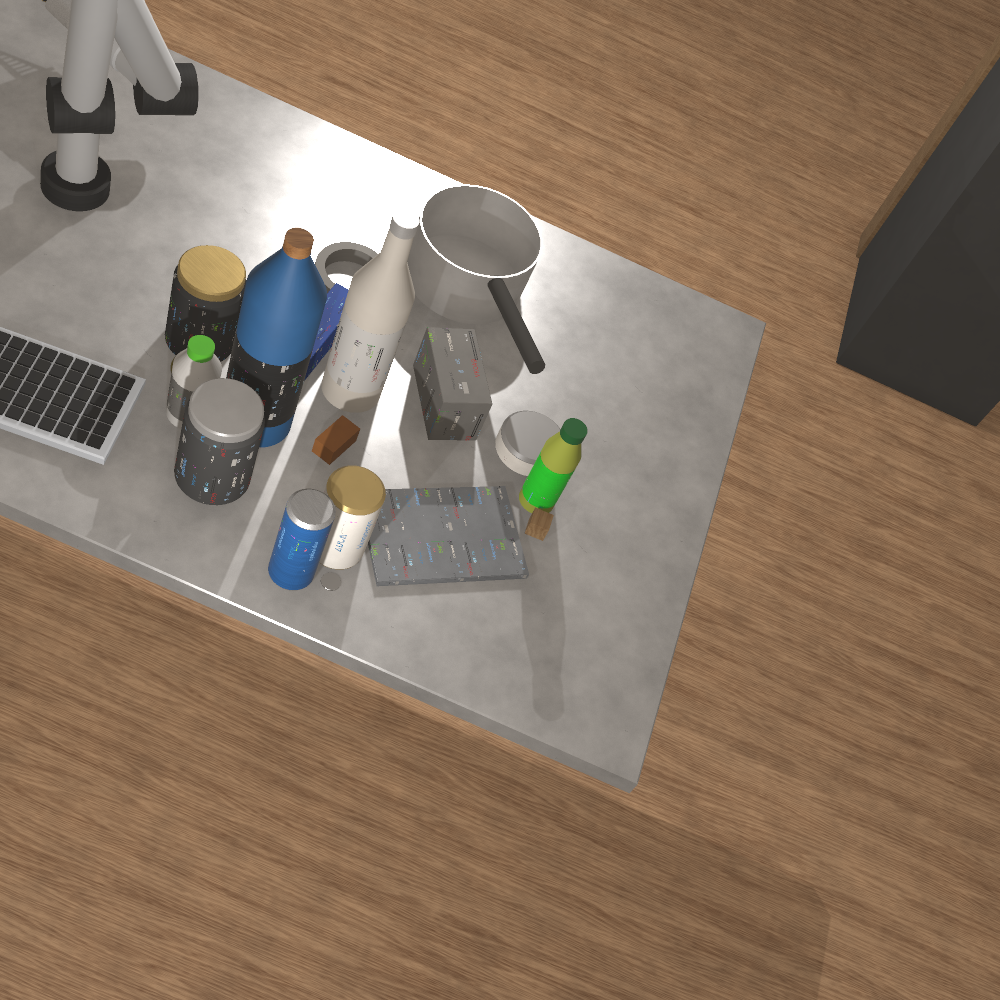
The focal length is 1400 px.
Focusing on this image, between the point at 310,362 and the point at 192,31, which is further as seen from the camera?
the point at 192,31

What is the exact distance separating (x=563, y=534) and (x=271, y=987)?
0.784 meters

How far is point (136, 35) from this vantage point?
1.617m

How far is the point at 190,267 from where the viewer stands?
163.0 cm

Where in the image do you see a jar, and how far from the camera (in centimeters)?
(205,299), 162.4 centimeters

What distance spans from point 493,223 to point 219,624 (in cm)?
79.2

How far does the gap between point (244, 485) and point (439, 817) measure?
30.98 inches

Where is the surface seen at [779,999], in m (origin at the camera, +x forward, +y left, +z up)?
(2.163, -0.432, -0.772)

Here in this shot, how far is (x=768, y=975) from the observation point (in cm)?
218.0

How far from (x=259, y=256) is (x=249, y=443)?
41.4 cm

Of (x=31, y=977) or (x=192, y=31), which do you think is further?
(x=192, y=31)

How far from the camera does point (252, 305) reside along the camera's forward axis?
1498 mm

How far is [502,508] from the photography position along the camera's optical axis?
1.717m

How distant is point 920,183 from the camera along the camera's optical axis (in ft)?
9.817

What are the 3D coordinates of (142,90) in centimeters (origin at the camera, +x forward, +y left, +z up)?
(179.5, 45.9, 52.5)

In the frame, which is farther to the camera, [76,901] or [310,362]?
[76,901]

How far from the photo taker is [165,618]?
2229 mm

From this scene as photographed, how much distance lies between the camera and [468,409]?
5.637 ft
